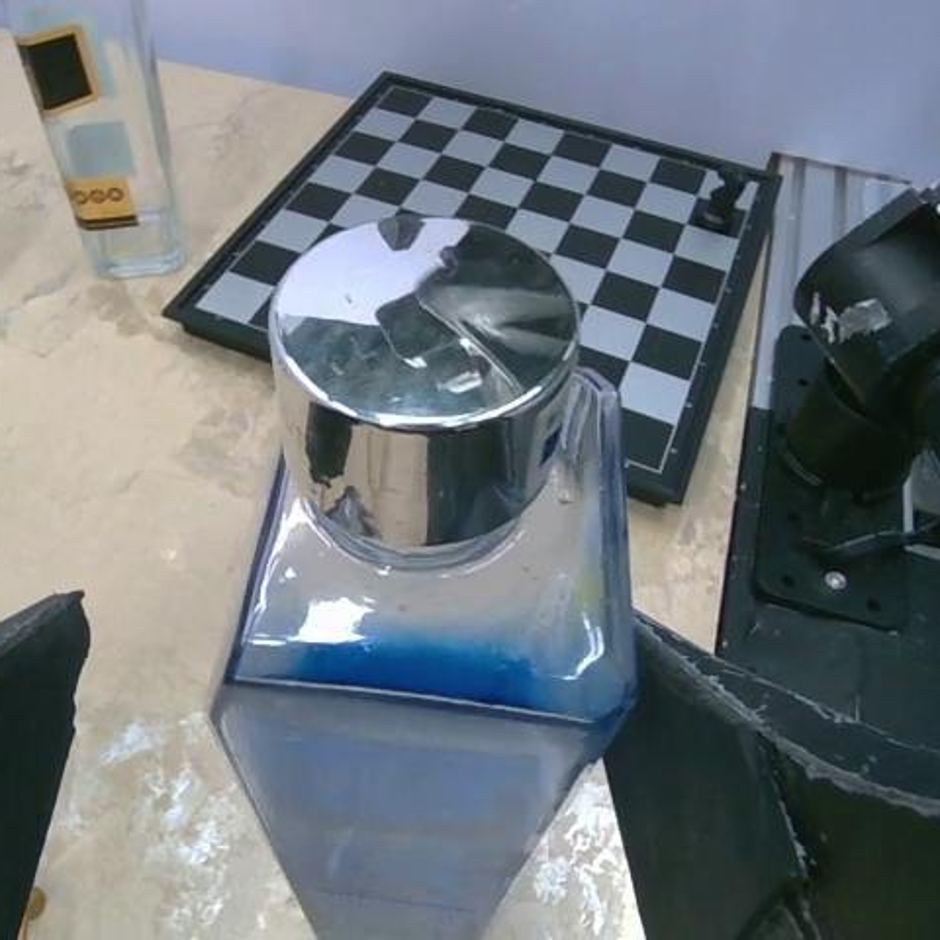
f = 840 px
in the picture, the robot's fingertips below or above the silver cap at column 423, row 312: Below
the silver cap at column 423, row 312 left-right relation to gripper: Right
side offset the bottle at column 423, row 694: 1.3 centimeters right
